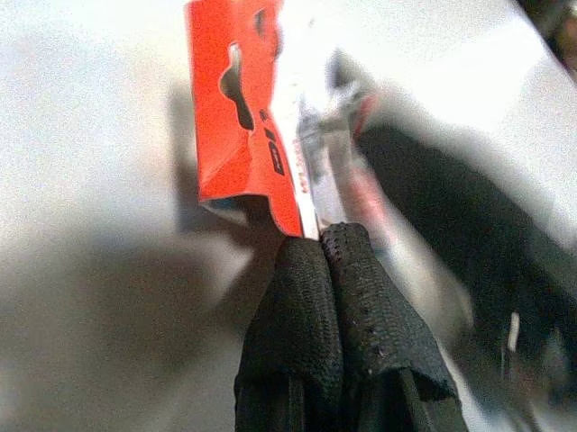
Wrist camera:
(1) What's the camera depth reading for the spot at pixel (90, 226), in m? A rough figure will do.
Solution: 0.09
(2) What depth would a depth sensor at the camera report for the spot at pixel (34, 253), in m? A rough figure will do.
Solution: 0.08
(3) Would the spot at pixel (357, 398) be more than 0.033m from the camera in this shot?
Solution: Yes.
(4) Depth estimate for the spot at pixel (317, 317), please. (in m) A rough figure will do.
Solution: 0.06
